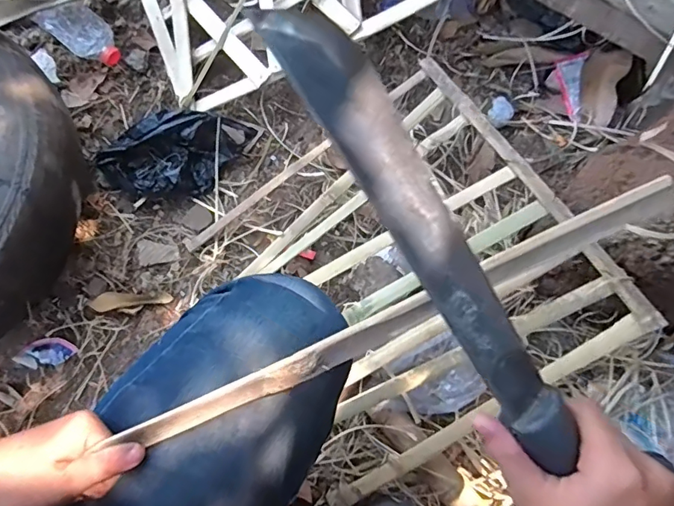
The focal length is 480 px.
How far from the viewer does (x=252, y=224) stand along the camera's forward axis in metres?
0.828

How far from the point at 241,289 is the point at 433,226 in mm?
196

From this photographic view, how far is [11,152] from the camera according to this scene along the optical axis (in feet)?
2.023

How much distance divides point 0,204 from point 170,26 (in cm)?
51.5

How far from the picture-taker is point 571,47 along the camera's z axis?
0.951 m

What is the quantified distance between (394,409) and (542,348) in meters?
0.282

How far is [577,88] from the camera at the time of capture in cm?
92.9

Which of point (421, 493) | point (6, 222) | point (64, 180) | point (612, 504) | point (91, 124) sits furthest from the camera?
point (91, 124)

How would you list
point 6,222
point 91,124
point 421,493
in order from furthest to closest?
point 91,124
point 421,493
point 6,222

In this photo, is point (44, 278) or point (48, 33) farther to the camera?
point (48, 33)

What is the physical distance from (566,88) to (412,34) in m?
0.312

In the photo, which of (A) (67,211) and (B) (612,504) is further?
(A) (67,211)

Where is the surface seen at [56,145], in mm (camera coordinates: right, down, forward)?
(-409, -156, 658)

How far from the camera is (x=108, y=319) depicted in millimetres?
758

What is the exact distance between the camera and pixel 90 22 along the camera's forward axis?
88.8 centimetres

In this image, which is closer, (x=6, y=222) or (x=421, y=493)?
(x=6, y=222)

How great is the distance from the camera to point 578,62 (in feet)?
3.078

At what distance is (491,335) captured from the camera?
0.286 metres

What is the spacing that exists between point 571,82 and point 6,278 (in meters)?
0.996

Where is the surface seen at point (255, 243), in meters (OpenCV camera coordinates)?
(-0.145, -0.016, 0.832)

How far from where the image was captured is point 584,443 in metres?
0.294

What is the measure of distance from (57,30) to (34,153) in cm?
40.9

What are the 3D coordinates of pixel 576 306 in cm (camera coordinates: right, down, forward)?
(29.6, 6.6, 64.9)
